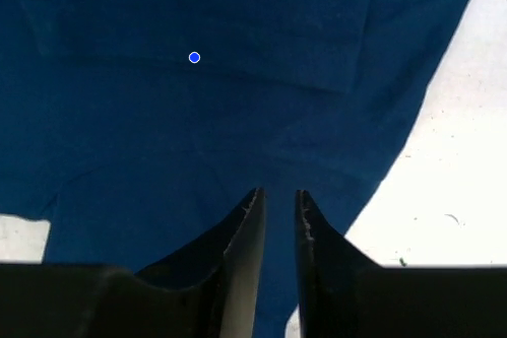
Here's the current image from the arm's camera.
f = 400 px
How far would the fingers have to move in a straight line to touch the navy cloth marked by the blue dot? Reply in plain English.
Right now, the navy cloth marked by the blue dot is 3.9 inches from the gripper tips.
